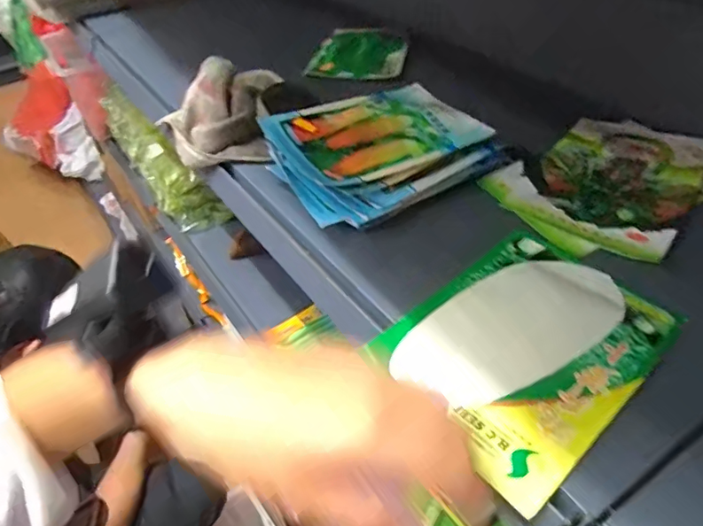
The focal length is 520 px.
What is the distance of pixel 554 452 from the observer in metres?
0.276

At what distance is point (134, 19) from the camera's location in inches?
36.93

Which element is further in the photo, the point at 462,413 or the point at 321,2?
the point at 321,2

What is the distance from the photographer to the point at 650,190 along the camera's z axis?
1.455ft

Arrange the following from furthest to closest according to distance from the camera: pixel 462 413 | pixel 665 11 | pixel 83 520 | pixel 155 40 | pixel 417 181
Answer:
pixel 155 40 → pixel 83 520 → pixel 665 11 → pixel 417 181 → pixel 462 413

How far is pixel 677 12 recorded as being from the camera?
0.603 meters

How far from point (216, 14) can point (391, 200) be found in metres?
0.844

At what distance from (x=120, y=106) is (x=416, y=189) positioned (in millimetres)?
915

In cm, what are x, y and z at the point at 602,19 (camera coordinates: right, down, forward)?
(29.6, -28.8, 63.2)

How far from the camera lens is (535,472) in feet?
0.877

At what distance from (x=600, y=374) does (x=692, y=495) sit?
73 millimetres

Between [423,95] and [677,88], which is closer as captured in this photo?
[423,95]

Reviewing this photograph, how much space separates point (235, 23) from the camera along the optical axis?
109.8cm

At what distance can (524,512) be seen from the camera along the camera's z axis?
25.6cm

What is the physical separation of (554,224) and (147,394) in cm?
32.5

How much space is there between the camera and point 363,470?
0.197m

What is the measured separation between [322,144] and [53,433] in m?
0.296

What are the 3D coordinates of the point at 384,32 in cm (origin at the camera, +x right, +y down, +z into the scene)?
(4.4, -31.3, 70.9)

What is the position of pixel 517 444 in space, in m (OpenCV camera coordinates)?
(0.088, 0.097, 0.277)

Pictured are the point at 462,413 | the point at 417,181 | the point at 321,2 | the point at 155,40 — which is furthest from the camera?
the point at 321,2

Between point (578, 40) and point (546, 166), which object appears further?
point (578, 40)

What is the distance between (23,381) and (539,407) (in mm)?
315

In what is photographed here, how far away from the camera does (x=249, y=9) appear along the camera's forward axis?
108.2 cm
